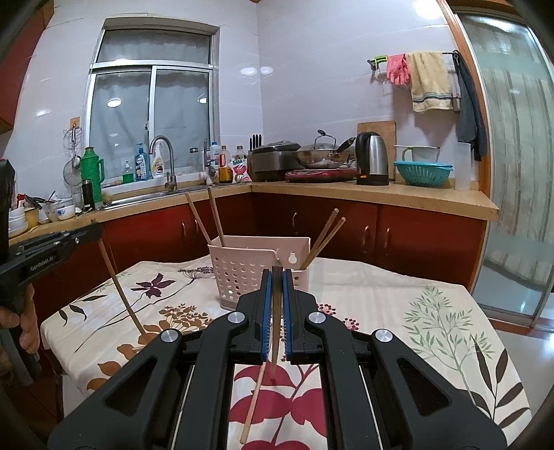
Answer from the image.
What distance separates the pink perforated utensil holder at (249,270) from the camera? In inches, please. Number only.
14.5
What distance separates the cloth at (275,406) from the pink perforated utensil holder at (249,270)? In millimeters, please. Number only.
233
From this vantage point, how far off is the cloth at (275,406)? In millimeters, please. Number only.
198
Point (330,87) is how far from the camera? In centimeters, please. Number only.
123.0
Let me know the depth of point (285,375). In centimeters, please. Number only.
25.0
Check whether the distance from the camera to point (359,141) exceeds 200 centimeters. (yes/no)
no
